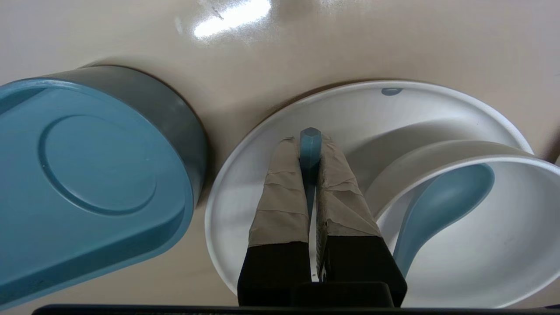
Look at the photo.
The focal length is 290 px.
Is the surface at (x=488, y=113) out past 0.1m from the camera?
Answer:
Yep
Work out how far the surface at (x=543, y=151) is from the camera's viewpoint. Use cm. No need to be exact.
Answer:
19cm
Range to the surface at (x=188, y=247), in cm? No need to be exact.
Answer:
25cm
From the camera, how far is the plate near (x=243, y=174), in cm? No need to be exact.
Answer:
20cm
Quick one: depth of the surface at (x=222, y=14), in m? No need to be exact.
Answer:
0.16m
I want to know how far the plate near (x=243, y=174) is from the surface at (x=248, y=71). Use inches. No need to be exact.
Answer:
3in
